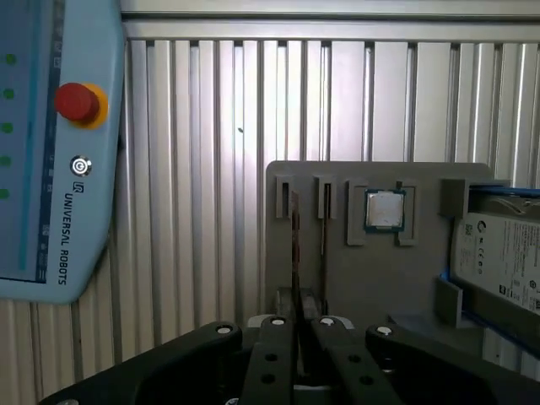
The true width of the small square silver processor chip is 3 cm.
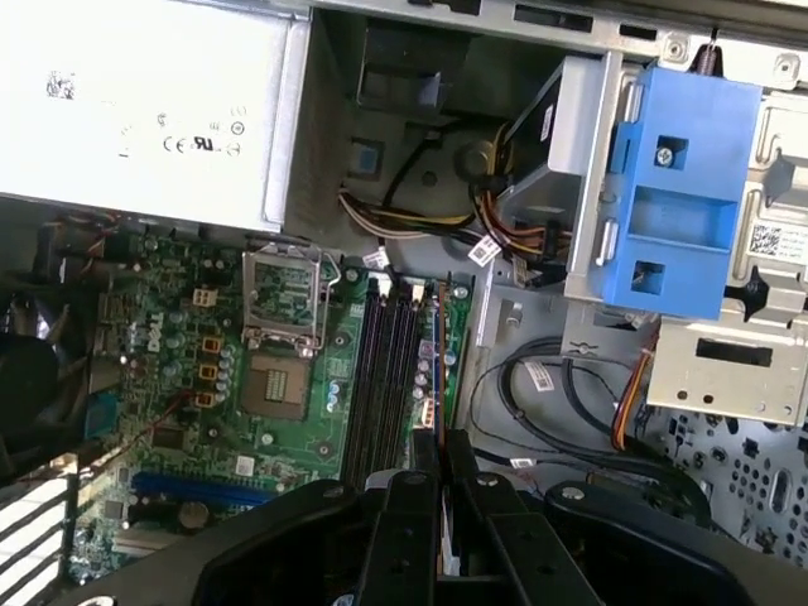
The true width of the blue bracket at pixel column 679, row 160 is 4 cm.
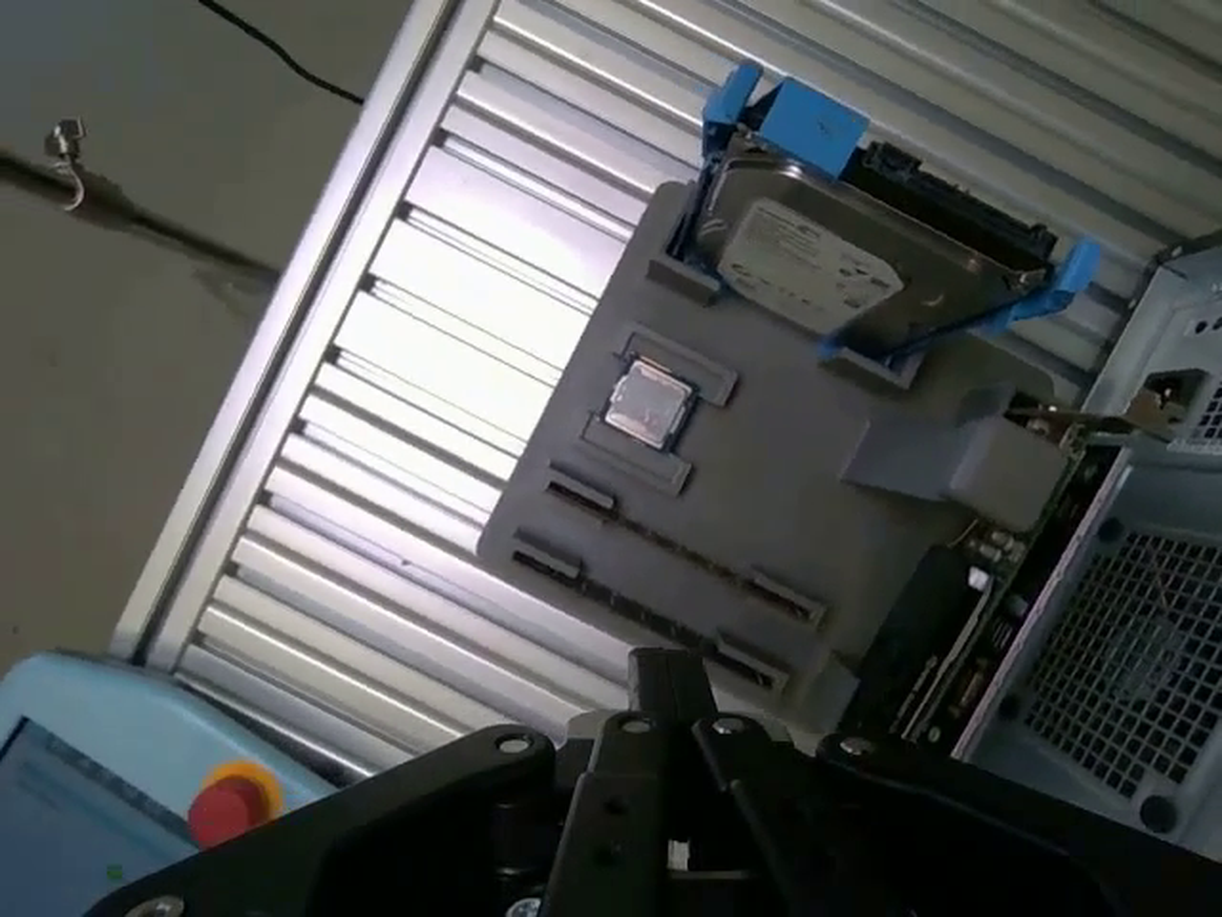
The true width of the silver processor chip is 4 cm.
